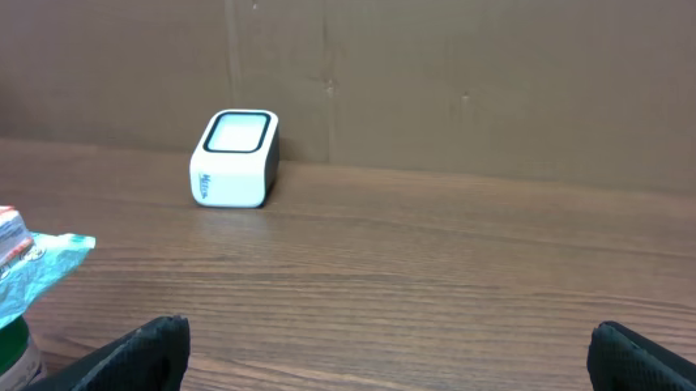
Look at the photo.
the small white barcode scanner lateral position vs fingertips:
left 7 in
remaining stroke from fingertips to the small white barcode scanner:
15 in
